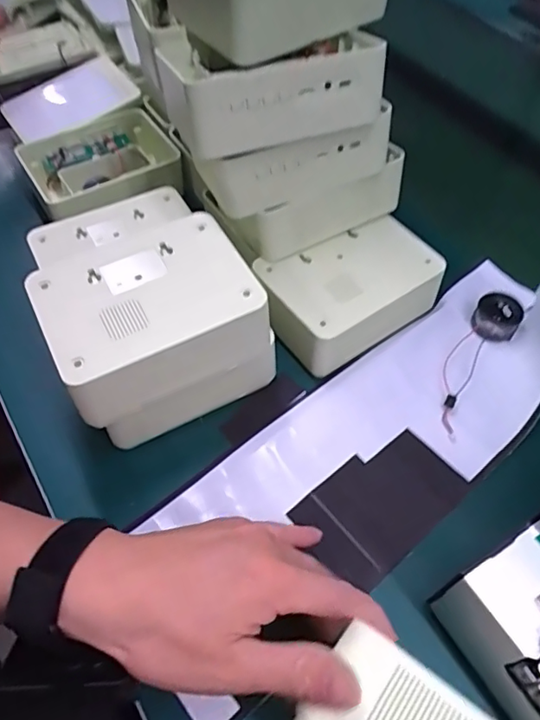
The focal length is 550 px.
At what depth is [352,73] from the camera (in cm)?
36.5

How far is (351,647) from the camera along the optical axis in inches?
10.00

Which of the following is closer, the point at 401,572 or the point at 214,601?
the point at 214,601

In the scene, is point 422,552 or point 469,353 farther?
point 469,353

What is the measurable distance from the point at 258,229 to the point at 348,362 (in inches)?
5.18

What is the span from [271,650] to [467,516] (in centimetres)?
20.6

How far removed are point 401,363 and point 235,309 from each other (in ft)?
0.57

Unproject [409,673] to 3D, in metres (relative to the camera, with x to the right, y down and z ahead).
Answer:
(0.063, 0.140, 0.245)

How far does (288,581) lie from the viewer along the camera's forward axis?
0.888 feet

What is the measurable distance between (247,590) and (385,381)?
0.24 m

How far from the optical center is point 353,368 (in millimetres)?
459

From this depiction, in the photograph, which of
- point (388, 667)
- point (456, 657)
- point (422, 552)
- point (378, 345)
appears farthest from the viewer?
point (378, 345)

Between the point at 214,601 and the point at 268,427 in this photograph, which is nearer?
the point at 214,601

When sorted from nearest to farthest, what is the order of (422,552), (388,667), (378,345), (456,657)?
(388,667) → (456,657) → (422,552) → (378,345)

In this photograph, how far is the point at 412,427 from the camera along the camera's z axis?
43.1 cm

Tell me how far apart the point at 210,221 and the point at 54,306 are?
124 millimetres

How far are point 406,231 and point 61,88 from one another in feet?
1.51

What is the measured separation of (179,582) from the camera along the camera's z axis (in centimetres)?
25.6

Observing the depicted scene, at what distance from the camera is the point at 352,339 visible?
1.460 ft

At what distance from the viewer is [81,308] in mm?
364

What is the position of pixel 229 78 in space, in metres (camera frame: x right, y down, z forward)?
(-0.026, -0.179, 0.349)

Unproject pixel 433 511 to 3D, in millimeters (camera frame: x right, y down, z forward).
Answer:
(119, 110, 398)

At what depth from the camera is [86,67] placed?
0.64m
